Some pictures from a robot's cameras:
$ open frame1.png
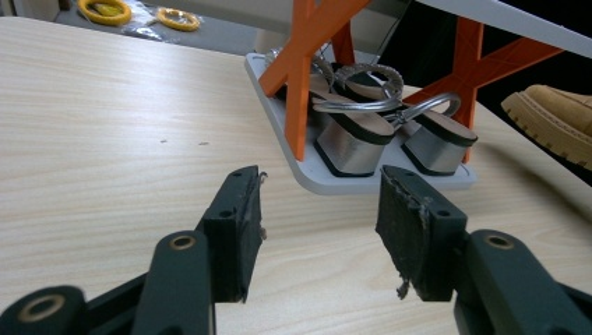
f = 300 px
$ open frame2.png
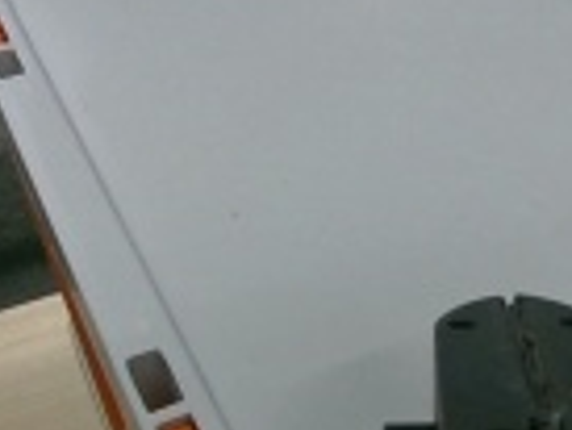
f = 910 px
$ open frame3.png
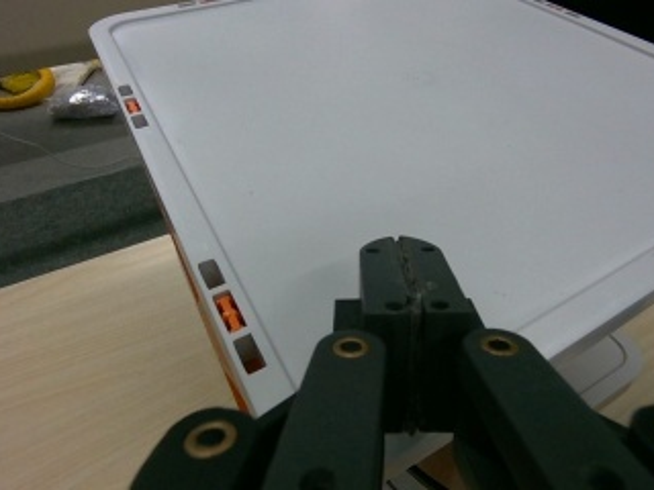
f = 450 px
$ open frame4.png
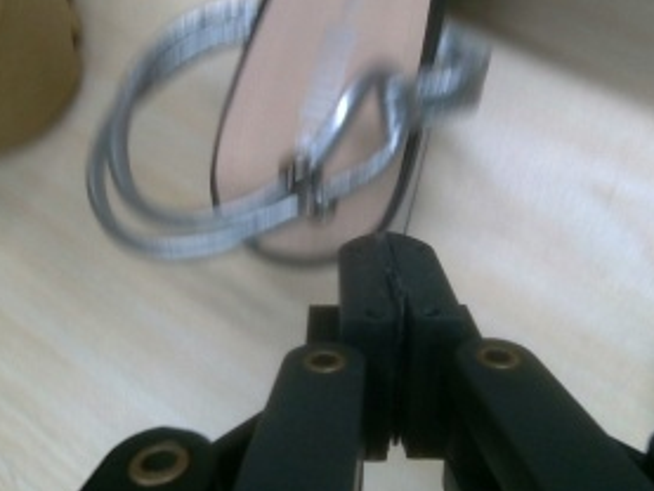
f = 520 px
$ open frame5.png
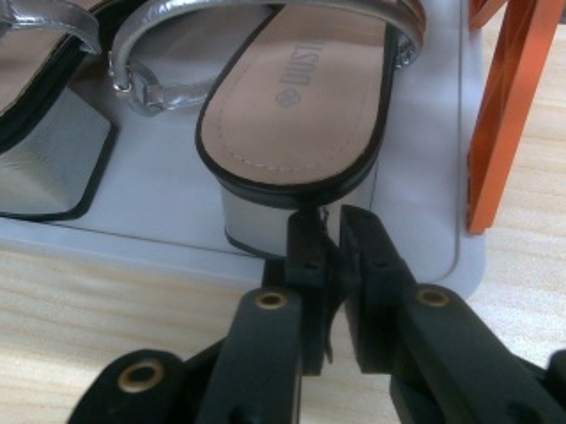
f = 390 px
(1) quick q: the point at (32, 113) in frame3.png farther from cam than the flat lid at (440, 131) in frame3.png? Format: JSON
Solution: {"answer": true}
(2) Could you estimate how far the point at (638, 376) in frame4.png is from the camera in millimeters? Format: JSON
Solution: {"answer_mm": 161}
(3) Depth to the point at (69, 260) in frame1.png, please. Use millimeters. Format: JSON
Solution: {"answer_mm": 163}
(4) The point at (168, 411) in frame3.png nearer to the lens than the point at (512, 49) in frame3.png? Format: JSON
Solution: {"answer": false}
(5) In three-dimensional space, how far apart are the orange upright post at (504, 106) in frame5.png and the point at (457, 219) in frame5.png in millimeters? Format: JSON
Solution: {"answer_mm": 44}
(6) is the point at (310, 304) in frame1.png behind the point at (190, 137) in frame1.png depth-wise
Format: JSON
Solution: {"answer": false}
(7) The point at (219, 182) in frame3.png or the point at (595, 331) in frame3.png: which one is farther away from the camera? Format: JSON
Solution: {"answer": "point at (219, 182) in frame3.png"}
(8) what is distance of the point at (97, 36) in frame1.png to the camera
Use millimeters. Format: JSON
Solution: {"answer_mm": 346}
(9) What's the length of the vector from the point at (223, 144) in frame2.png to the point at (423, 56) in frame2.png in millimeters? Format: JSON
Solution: {"answer_mm": 45}
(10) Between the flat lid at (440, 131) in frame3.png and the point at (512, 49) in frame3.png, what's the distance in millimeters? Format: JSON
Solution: {"answer_mm": 85}
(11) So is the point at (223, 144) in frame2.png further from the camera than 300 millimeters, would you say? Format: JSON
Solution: {"answer": false}
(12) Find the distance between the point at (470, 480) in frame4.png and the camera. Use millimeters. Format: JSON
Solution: {"answer_mm": 68}
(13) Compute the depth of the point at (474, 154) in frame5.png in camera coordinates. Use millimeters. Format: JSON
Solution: {"answer_mm": 140}
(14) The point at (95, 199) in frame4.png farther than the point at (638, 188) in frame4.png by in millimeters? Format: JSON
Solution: {"answer_mm": 38}
